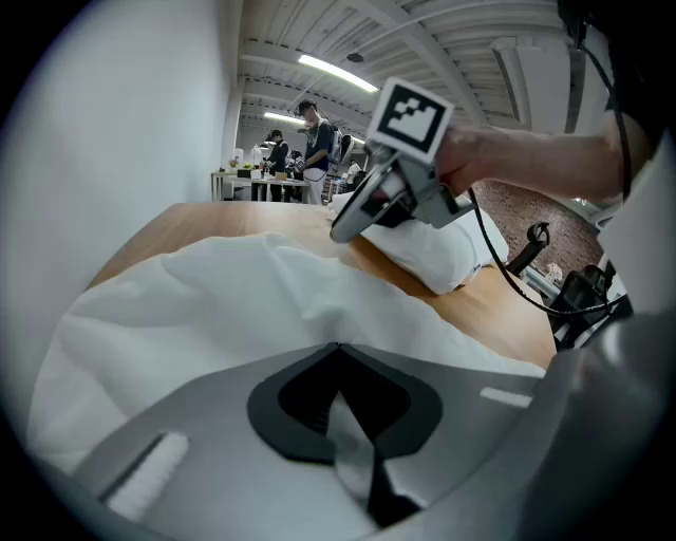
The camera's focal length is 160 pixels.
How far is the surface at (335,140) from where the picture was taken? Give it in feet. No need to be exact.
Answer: 5 feet.
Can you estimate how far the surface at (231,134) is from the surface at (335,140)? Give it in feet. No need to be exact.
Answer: Just about 9 feet.
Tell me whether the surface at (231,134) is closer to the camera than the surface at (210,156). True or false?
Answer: False
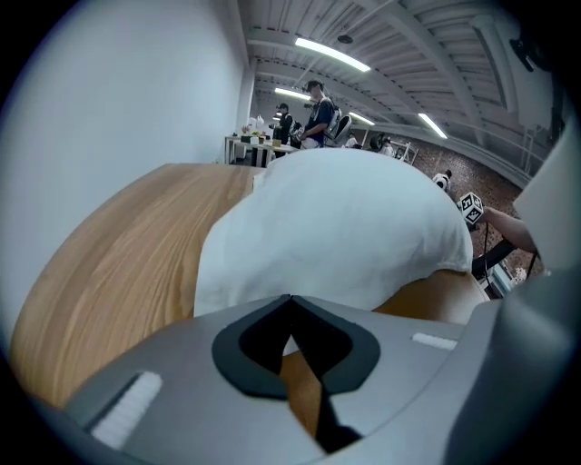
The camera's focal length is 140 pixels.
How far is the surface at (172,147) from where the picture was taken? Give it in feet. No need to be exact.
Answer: 3 feet.
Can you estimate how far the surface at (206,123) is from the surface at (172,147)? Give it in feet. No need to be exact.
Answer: Just about 3 feet.
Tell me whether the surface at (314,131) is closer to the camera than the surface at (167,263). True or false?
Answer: False
